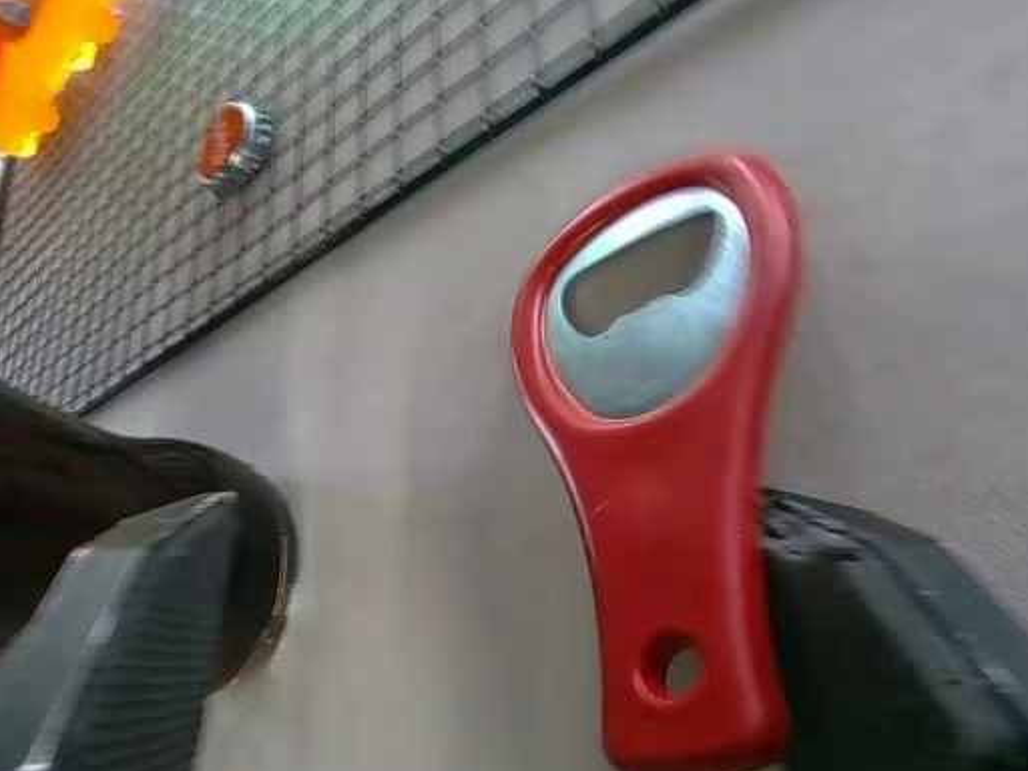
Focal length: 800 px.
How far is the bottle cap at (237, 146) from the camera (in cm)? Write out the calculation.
True size ≈ 2.8 cm
Opposite edges: (210, 192), (261, 107)
Apparent size = sqrt((261 - 210)^2 + (192 - 107)^2) = 99 px
Depth = focal length * true size / apparent size = 800 * 2.8 / 99 = 22.6 cm
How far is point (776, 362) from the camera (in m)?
0.09
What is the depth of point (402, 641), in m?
0.14
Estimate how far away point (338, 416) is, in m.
0.17
